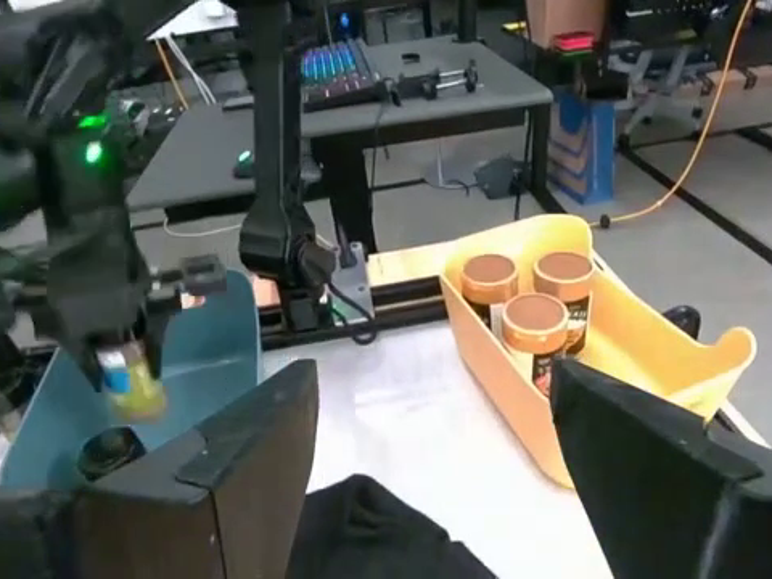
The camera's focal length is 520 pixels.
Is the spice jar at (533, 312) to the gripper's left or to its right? right
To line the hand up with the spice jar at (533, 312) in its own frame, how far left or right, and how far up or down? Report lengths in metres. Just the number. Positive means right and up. 0.114, -0.127
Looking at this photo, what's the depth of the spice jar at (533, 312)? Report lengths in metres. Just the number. 0.465
